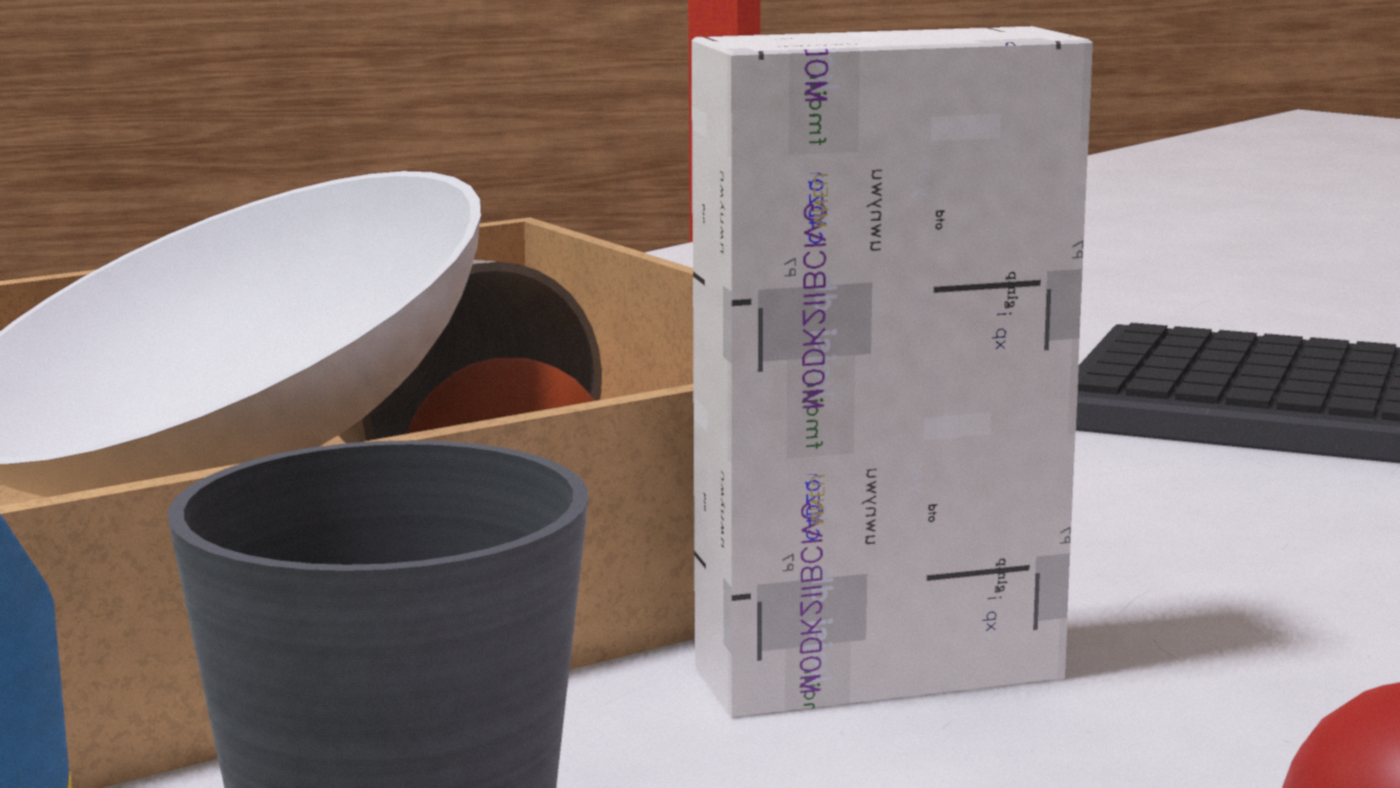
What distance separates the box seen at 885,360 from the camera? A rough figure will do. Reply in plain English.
The camera is separated from the box seen at 885,360 by 55 centimeters.
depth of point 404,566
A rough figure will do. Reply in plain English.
The distance from the camera to point 404,566 is 39 centimeters.
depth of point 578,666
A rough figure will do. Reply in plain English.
The estimated depth of point 578,666 from the camera is 60 centimeters.
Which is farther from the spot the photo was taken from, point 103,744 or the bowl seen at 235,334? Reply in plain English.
Of the two, point 103,744 and the bowl seen at 235,334, the farther is the bowl seen at 235,334.
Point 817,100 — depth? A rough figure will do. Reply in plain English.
As far as I can tell, point 817,100 is 53 centimeters from the camera.
